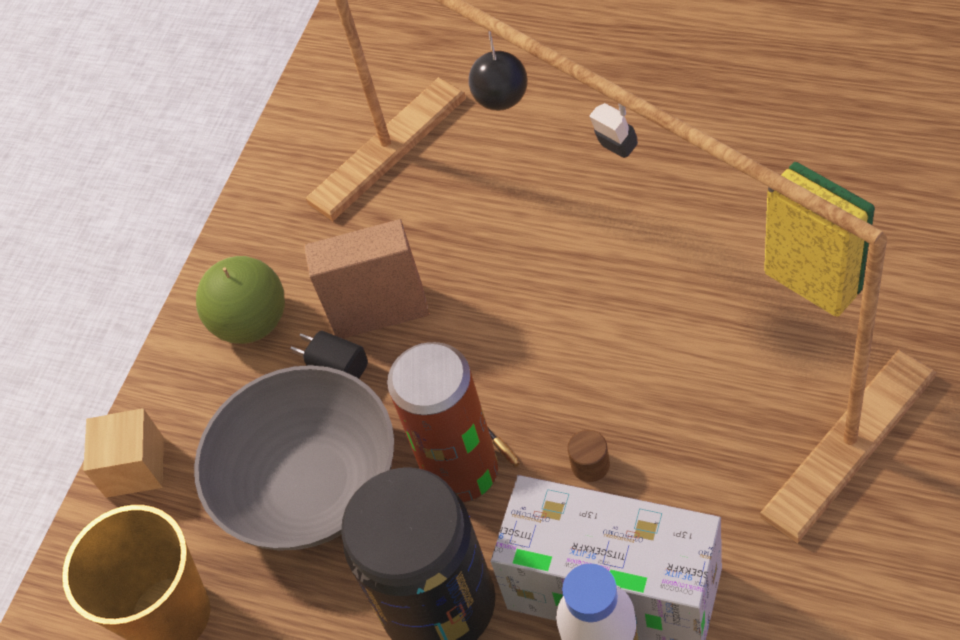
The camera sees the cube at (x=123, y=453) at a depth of 99.5 centimetres.
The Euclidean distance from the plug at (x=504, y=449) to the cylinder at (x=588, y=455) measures 6.7 centimetres.
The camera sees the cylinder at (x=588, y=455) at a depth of 95.7 centimetres.
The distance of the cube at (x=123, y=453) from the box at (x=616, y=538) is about 36.3 centimetres.
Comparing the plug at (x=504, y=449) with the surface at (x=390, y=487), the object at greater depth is the plug at (x=504, y=449).
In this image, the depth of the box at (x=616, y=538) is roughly 86.3 centimetres.
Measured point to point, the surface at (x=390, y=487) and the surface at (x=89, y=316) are 129.6 centimetres apart.
